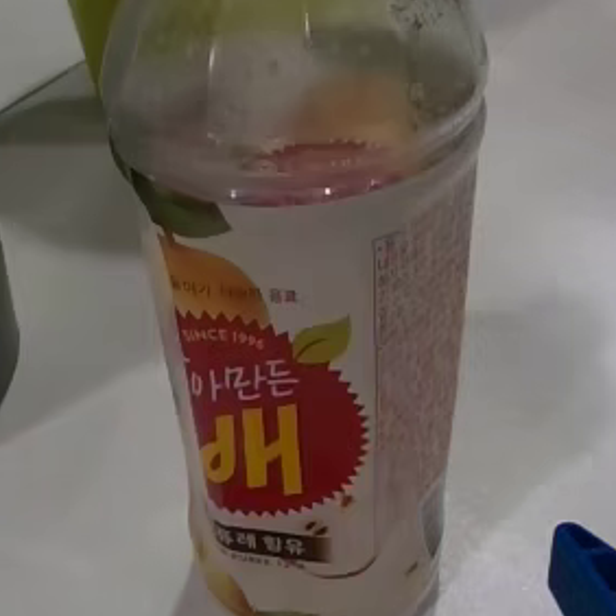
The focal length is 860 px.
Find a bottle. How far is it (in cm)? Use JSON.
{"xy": [295, 103], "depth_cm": 12.6}
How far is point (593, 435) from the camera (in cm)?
26.8
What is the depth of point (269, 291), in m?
0.145
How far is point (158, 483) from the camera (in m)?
0.268
